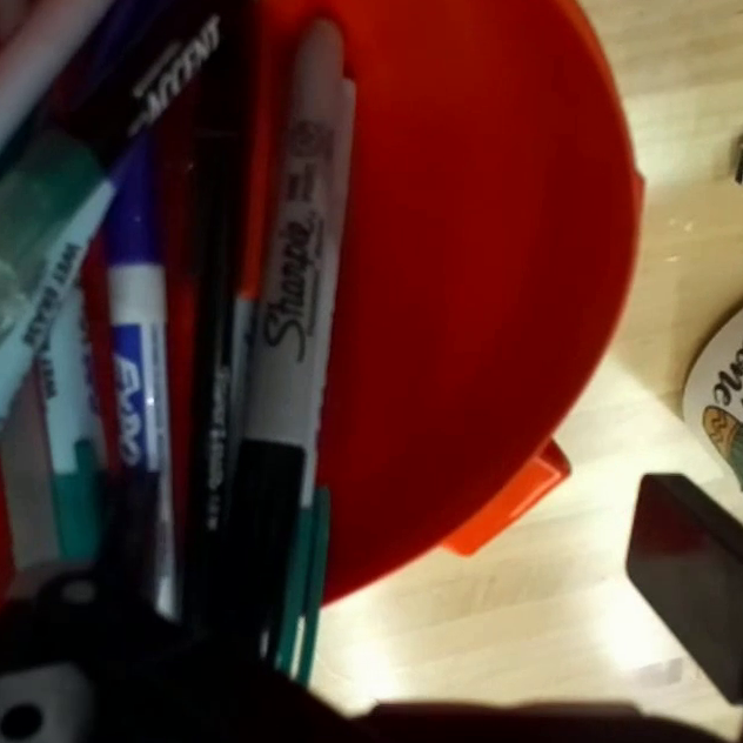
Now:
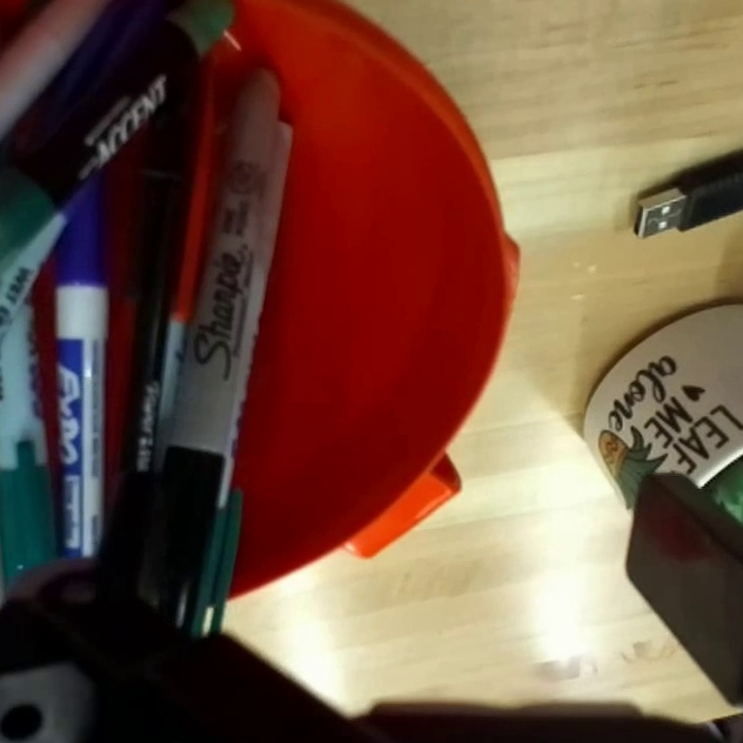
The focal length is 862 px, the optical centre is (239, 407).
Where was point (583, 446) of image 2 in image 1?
[683, 426]
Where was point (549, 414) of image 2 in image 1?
[641, 393]
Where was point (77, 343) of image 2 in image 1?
[134, 329]
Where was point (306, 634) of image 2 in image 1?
[388, 645]
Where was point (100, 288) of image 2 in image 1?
[156, 267]
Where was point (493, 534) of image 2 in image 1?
[583, 529]
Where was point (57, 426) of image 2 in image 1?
[117, 422]
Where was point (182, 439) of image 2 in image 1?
[257, 430]
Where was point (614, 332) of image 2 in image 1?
[713, 297]
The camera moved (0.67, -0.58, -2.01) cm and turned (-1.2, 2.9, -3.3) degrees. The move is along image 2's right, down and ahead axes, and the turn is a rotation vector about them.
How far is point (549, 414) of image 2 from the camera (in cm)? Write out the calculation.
Match in image 1: (641, 393)
Lens distortion: small
Without the rotation = (641, 393) rotated by (1.2, -2.9, 3.3) degrees = (590, 397)
Shift in x = 590 - 549 = 41 px
Pixels from centre = 590 - 239 = 351 px
Depth = (focal length * move right - pixels from centre * move ahead) / shift = (862 * 0.67 - 351 * (-2.01)) / 41 = (577.54 - (-705.51)) / 41 = 1283.05 / 41 = 31.3 cm
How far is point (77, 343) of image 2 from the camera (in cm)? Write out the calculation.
Match in image 1: (134, 329)
Lens distortion: small
Without the rotation = (134, 329) rotated by (1.2, -2.9, 3.3) degrees = (94, 303)
Shift in y = 303 - 343 = -40 px
Pixels from centre = 303 - 407 = -104 px
Depth = (focal length * move down - pixels from centre * move ahead) / shift = (862 * (-0.58) - (-104) * (-2.01)) / (-40) = (-499.96 - 209.04) / (-40) = -709 / (-40) = 17.7 cm
